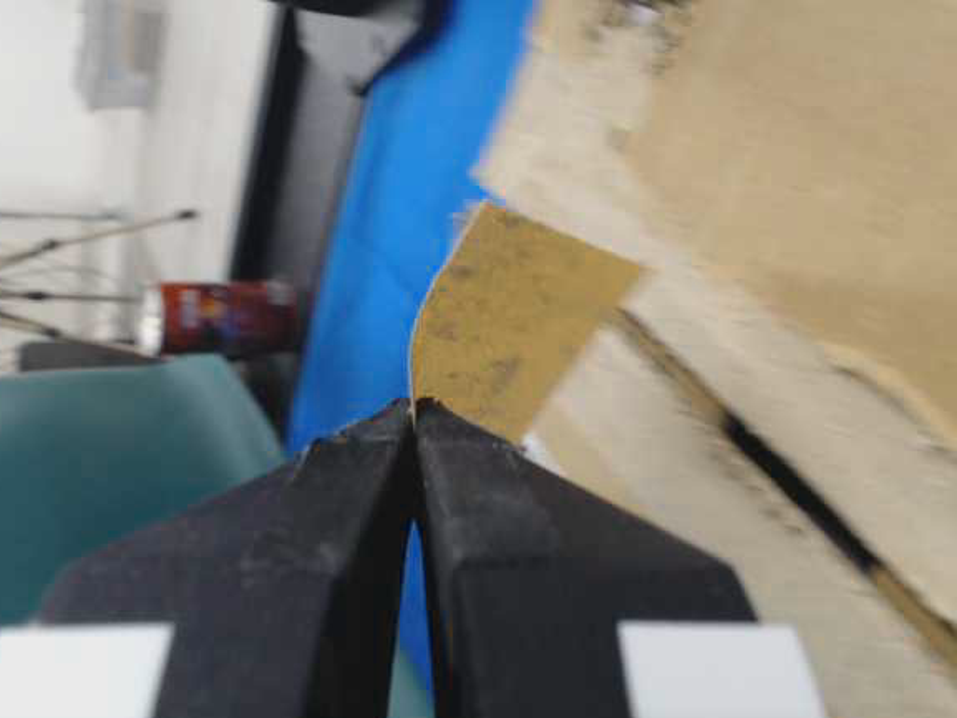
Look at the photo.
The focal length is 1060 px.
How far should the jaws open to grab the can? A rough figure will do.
0.05 m
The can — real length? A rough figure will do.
0.13 m
